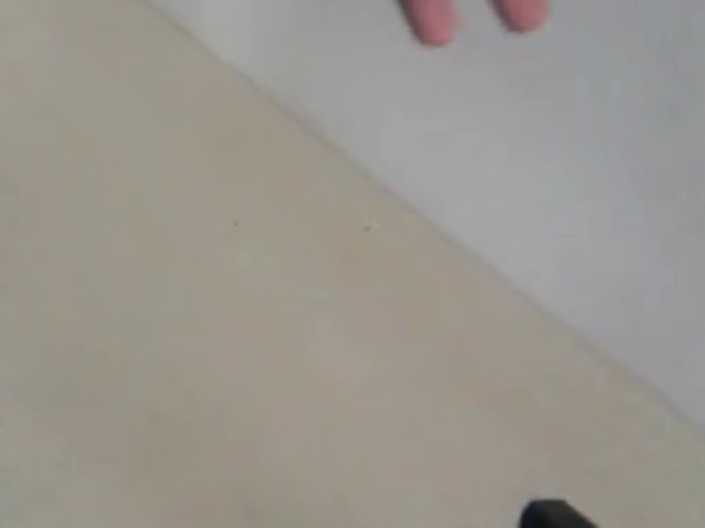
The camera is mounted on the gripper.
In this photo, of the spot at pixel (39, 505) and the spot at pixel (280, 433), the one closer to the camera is the spot at pixel (39, 505).
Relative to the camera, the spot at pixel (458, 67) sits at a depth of 71.6 centimetres.
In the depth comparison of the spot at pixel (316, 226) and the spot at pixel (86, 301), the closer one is the spot at pixel (86, 301).
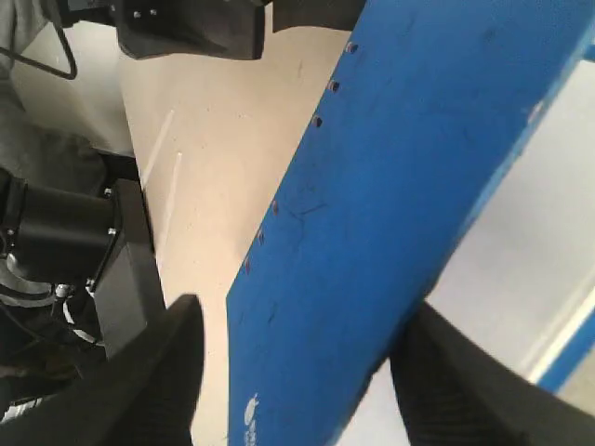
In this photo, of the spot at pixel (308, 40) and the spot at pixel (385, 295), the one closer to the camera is the spot at pixel (385, 295).
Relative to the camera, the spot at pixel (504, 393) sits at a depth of 7.3 centimetres.
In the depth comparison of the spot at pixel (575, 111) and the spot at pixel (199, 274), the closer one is the spot at pixel (575, 111).
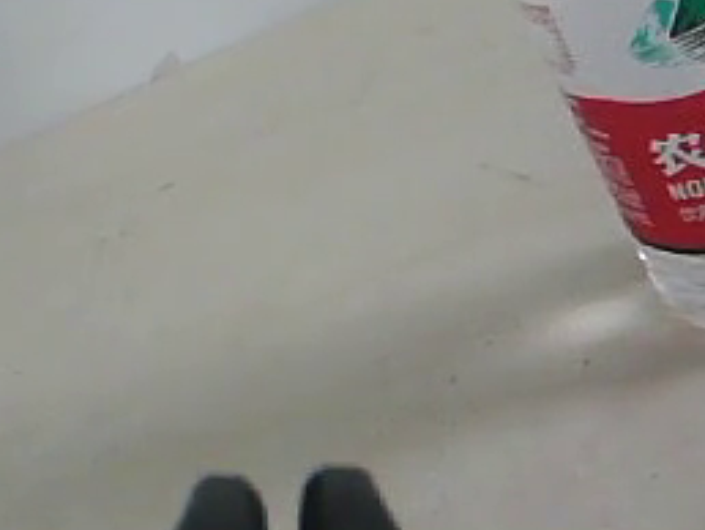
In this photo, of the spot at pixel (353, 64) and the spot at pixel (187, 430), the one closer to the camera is the spot at pixel (187, 430).
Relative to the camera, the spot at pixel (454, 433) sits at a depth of 41.4 centimetres.
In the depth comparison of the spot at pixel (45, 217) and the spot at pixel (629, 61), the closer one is the spot at pixel (629, 61).
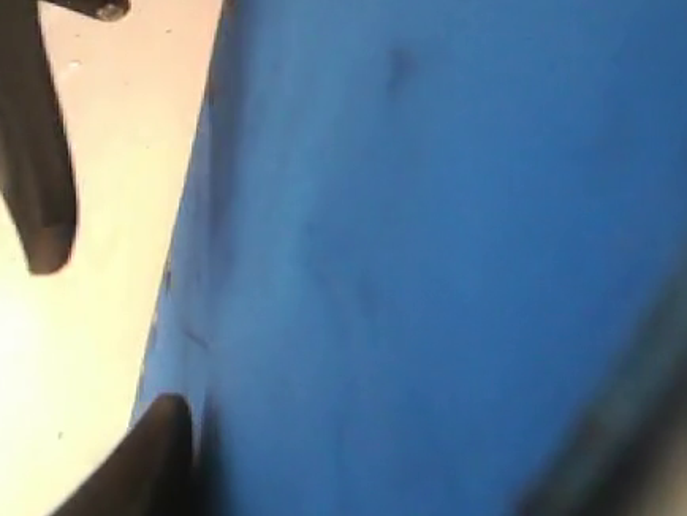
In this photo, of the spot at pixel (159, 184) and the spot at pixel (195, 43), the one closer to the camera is the spot at pixel (159, 184).
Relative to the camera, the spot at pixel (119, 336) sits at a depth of 28.1 centimetres.
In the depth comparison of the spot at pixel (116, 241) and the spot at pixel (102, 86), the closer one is the spot at pixel (116, 241).
